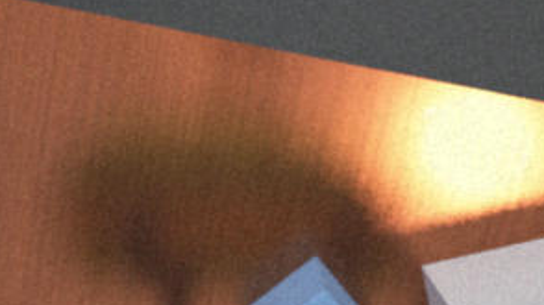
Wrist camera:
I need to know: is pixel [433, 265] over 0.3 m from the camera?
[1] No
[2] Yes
1
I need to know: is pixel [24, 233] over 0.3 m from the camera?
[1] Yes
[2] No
2
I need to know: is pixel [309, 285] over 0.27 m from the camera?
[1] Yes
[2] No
2
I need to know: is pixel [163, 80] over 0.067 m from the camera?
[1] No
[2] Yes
2
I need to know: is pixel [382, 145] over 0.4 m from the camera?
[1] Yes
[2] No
2
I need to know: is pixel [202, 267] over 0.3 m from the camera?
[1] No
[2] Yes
1
